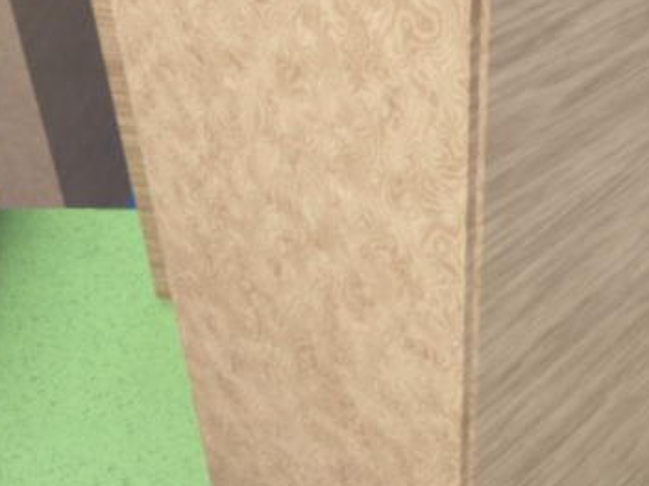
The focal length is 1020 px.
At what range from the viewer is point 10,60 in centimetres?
209.2

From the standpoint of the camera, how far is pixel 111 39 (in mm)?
864

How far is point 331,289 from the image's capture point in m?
0.470

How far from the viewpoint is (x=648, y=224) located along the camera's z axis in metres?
0.486

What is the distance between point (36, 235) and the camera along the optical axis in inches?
44.45
